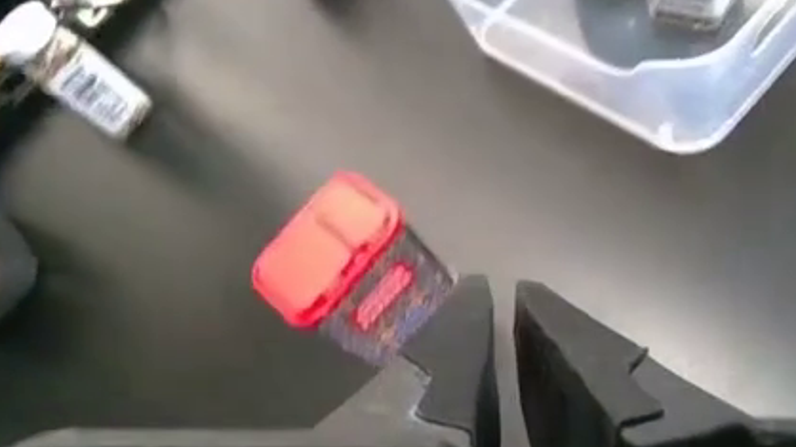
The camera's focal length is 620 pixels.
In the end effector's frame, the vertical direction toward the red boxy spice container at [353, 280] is down.
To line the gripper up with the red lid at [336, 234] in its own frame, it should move 5.8 centimetres to the left and 5.4 centimetres down.
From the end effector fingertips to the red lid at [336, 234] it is 17.1 centimetres.
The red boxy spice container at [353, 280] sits 15.9 centimetres from the gripper's fingertips.
